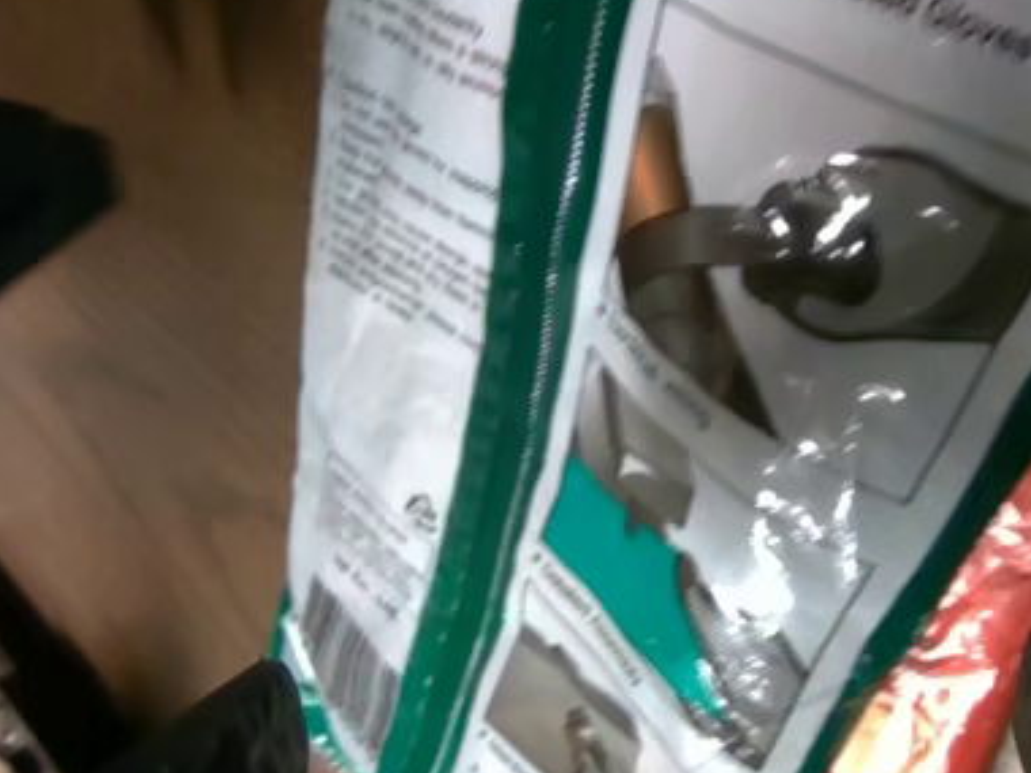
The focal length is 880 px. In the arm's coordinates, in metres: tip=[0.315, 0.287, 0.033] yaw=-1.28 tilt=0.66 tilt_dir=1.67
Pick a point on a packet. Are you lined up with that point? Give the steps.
Packet: at (769, 174)
Spot straight below the gripper: (750, 628)
Gap right in the picture: about 0.001 m
Gap up in the picture: about 0.057 m
Picture right, in the arm's axes = (cos(yaw), sin(yaw)) = (cos(-1.28), sin(-1.28)) = (0.287, -0.958)
Picture up, in the arm's axes = (-sin(yaw), cos(yaw)) = (0.958, 0.287)
Move = gap right * picture right + gap up * picture up = 0.001 * (0.287, -0.958) + 0.057 * (0.958, 0.287) = (0.055, 0.015) m
New position = tip + move = (0.315, 0.287) + (0.055, 0.015) = (0.370, 0.302) m
Length of the move = sqrt(0.055^2 + 0.015^2) = 0.057 m
Lined up (within 0.02 m)? 0.057 >= 0.02, so no
